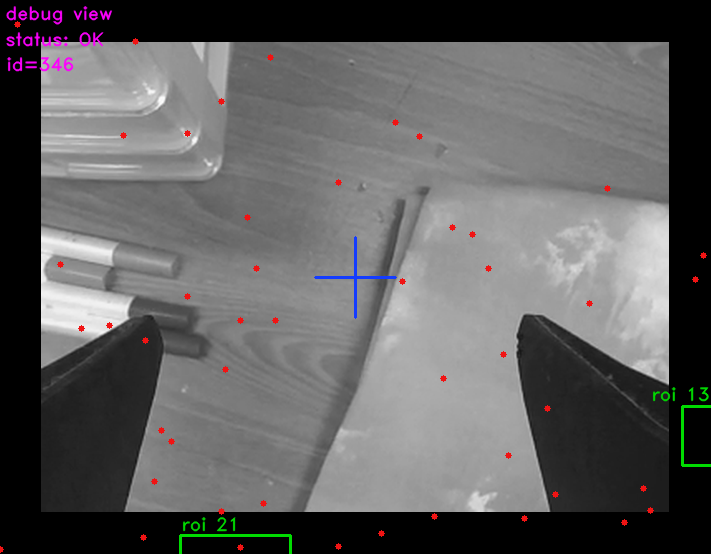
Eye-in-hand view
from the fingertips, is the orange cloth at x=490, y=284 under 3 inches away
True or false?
false
